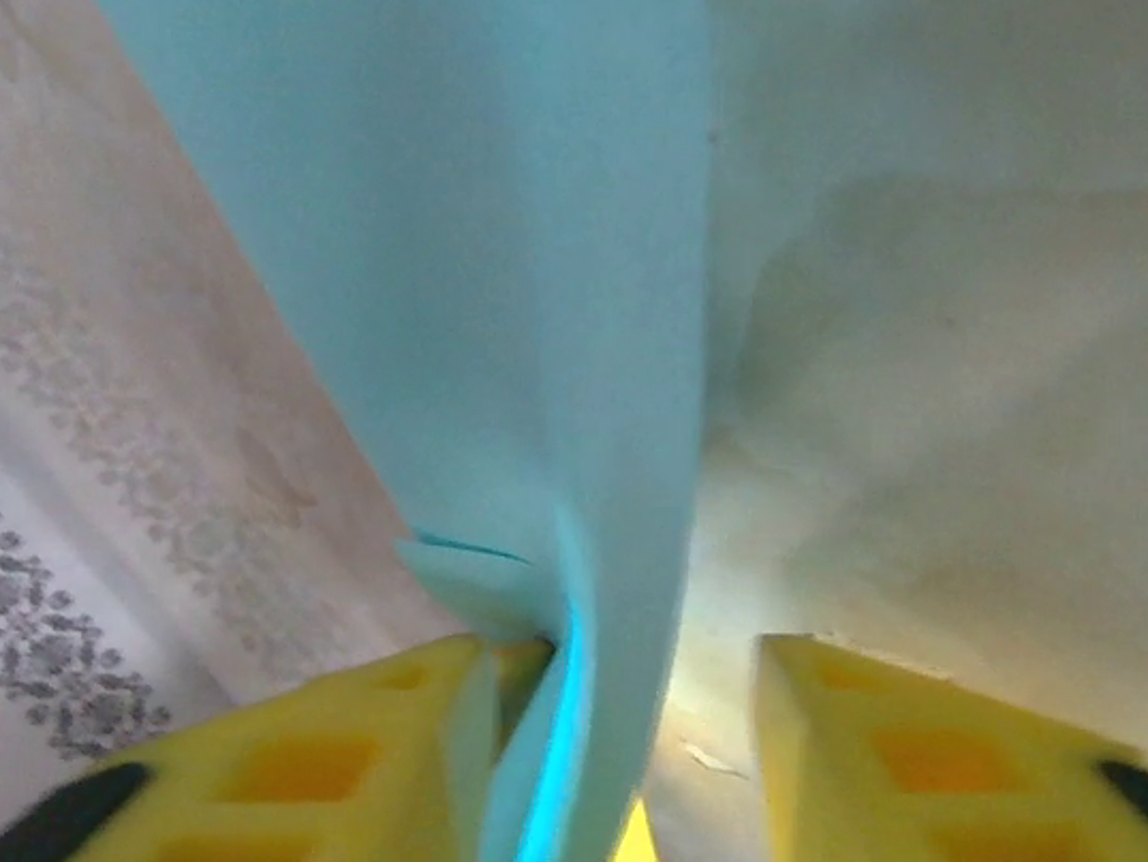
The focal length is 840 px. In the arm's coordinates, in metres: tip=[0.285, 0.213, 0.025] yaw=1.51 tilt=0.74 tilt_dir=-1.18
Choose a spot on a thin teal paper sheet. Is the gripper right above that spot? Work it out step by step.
Thin teal paper sheet: at (417, 50)
Where the gripper would land: (698, 589)
Offset right in the picture ≈ -0.036 m
Offset up in the picture ≈ 0.056 m
Picture right, in the arm's axes = (cos(yaw), sin(yaw)) = (cos(1.51), sin(1.51)) = (0.061, 0.998)
Picture up, in the arm's axes = (-sin(yaw), cos(yaw)) = (-0.998, 0.061)
Move = offset right × picture right + offset up × picture up = -0.036 × (0.061, 0.998) + 0.056 × (-0.998, 0.061) = (-0.058, -0.033) m
New position = tip + move = (0.285, 0.213) + (-0.058, -0.033) = (0.227, 0.180) m
Length of the move = √((-0.058)² + (-0.033)²) = 0.067 m
Lined up (within 0.02 m)? 0.067 ≥ 0.02, so no
